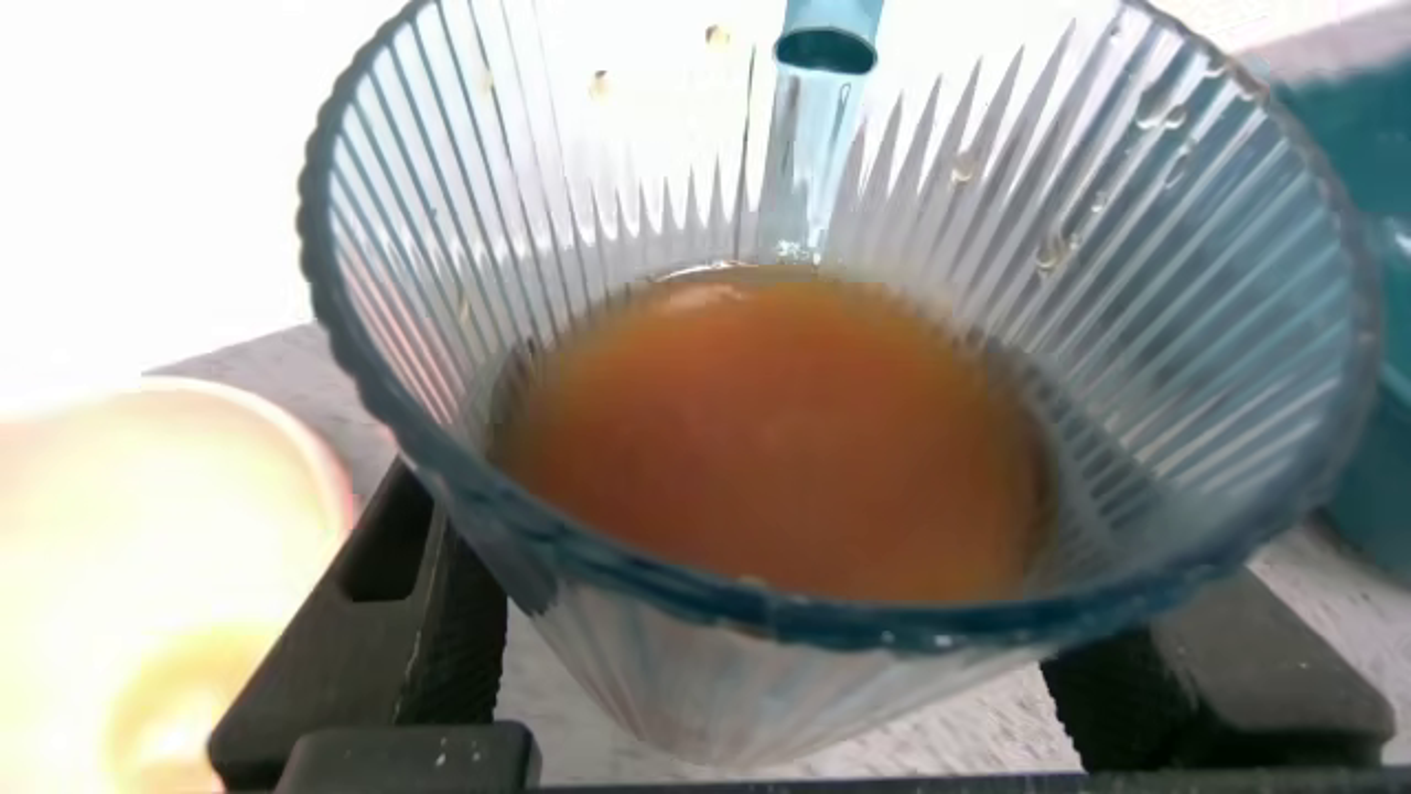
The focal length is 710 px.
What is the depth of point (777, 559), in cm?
10.8
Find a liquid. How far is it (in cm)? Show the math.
Position in the image: (766, 428)
Edges: (543, 367), (1041, 492)
Apparent size = √((1041 - 543)² + (492 - 367)²) = 513 px
Actual size ≈ 8.3 cm
Distance from the camera = focal length × actual size / apparent size = 710 × 8.3 / 513 = 11.5 cm
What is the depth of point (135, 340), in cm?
28.1
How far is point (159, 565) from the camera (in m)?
0.226
